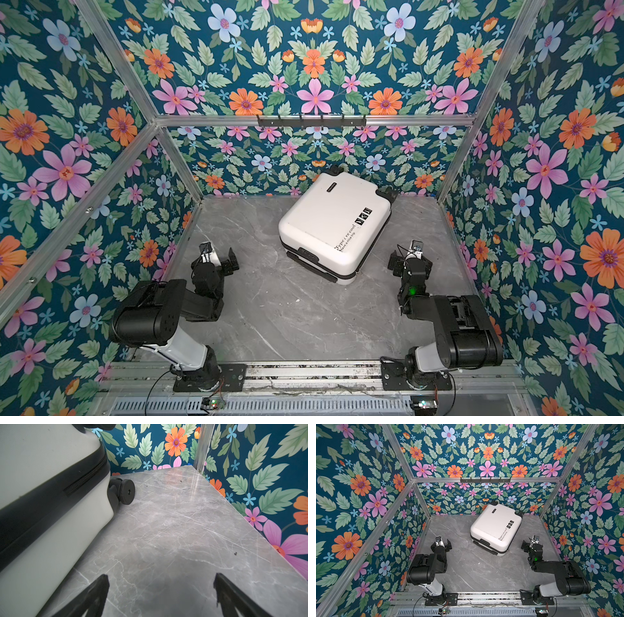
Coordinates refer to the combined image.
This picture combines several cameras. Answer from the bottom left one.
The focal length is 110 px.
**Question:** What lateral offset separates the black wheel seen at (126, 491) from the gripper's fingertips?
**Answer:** 7.9 centimetres to the left, approximately.

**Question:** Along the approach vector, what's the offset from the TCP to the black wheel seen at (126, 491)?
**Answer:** Looks like 19.9 centimetres.

